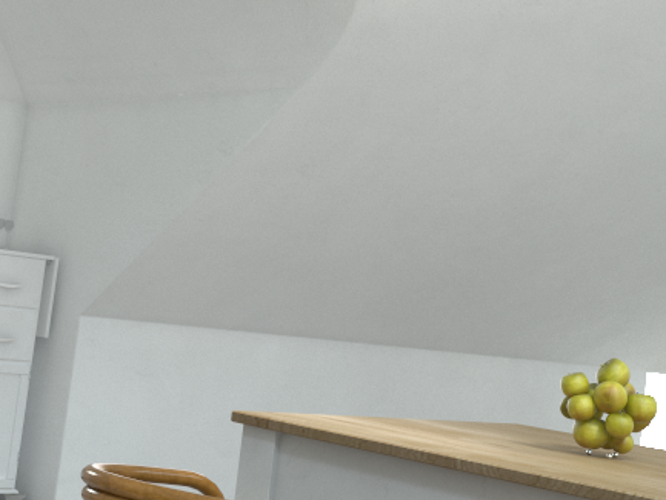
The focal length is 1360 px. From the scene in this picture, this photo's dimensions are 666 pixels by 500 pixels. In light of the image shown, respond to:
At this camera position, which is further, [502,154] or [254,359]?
[254,359]

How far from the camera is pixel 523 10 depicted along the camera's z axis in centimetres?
516

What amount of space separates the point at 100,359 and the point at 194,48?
1.53 meters

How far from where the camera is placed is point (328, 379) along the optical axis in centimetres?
708

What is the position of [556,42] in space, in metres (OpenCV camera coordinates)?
(0.89, -0.83, 5.42)

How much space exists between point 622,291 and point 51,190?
3313mm

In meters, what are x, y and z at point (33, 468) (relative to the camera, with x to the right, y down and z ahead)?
(-1.34, 0.97, 6.17)

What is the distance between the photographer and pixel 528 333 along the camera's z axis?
25.7 ft

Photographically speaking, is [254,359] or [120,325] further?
[254,359]

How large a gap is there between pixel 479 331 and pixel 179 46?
283 cm

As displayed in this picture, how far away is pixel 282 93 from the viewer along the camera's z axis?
17.1 feet

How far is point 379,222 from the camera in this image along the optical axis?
6194mm

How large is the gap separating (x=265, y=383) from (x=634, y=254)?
2.15 metres

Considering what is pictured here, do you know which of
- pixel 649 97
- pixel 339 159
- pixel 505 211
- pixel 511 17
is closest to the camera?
pixel 511 17

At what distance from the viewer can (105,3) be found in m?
5.57

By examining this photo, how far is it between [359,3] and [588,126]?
1.67 meters

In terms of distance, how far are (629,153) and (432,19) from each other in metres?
1.76

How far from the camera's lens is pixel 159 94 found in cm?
579

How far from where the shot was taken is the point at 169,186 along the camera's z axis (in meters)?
5.67

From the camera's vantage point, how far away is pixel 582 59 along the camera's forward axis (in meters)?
5.58

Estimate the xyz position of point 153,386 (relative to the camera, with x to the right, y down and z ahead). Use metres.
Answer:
(-0.83, 0.63, 6.33)

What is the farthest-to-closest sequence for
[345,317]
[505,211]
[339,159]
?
[345,317]
[505,211]
[339,159]
